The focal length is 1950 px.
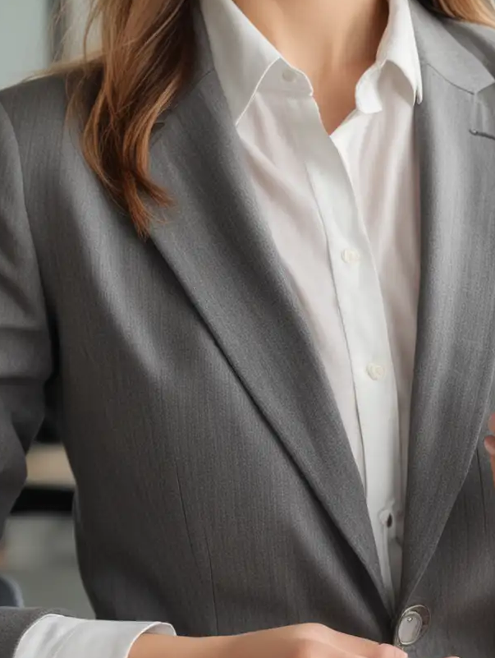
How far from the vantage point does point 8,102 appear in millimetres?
1593

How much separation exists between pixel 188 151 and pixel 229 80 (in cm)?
9

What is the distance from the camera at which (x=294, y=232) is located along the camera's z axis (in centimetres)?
161

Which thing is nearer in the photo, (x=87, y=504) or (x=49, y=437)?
(x=87, y=504)

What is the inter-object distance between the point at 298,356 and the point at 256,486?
10cm

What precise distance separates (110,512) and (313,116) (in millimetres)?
370

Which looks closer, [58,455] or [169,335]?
[169,335]

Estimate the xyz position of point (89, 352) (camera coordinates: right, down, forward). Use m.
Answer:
(-0.12, 0.02, 1.54)

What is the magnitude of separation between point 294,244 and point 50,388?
0.24 meters

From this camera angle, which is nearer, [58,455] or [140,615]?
[140,615]

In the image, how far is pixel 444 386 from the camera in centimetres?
152

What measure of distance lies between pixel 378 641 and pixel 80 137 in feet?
1.52

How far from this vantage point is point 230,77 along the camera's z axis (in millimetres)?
1649

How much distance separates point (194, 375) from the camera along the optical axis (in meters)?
1.51

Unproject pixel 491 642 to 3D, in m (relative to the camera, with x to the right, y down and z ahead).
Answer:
(0.19, 0.24, 1.53)

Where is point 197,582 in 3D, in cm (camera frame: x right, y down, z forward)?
(-4, 20, 153)

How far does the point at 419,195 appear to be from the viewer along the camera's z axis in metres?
1.61

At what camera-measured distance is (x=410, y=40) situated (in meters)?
1.66

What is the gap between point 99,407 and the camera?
60.6 inches

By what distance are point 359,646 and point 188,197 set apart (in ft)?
1.49

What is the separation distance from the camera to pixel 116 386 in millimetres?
1523
